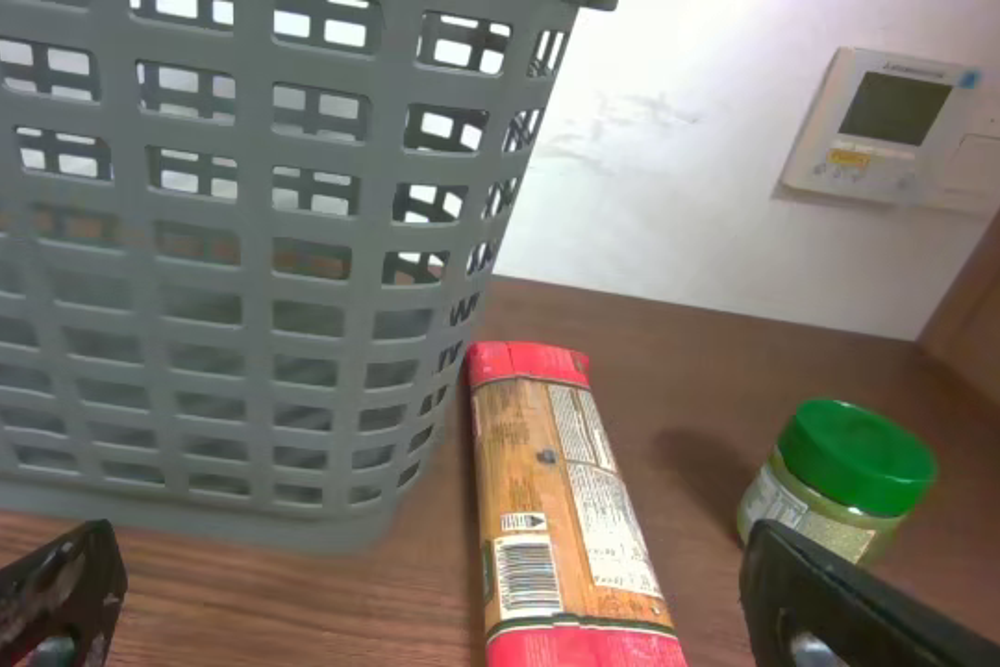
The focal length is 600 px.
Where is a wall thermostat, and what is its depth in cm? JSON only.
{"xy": [895, 132], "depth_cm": 54.2}
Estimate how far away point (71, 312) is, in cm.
20.8
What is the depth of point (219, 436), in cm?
24.4
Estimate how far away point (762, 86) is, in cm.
53.1
